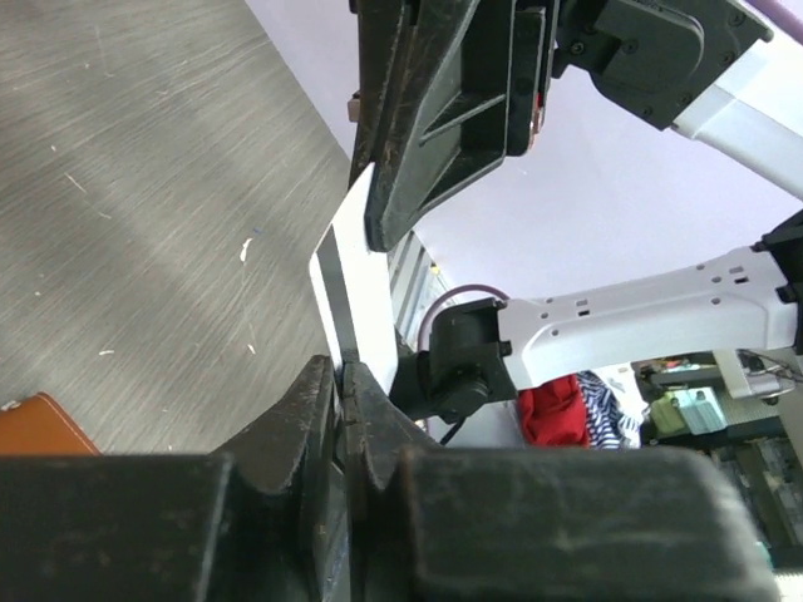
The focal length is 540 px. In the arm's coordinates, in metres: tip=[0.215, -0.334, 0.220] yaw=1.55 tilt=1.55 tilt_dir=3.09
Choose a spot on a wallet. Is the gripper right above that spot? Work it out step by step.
Wallet: pixel (29, 429)
Spot straight below the gripper: (4, 513)
Error right in the image ~ -0.009 m, ignoring height (the point only appears right of the landing spot because of the viewpoint)
Error up in the image ~ 0.034 m
Image right, in the arm's axes = (cos(yaw), sin(yaw)) = (cos(1.55), sin(1.55)) = (0.021, 1.000)
Image up, in the arm's axes = (-sin(yaw), cos(yaw)) = (-1.000, 0.021)
Move = error right * image right + error up * image up = -0.009 * (0.021, 1.000) + 0.034 * (-1.000, 0.021) = (-0.034, -0.008) m
Goal = tip + move = (0.215, -0.334) + (-0.034, -0.008) = (0.181, -0.342) m
Distance to move = sqrt((-0.034)**2 + (-0.008)**2) = 0.035 m
Lined up (within 0.02 m)? 0.035 >= 0.02, so no
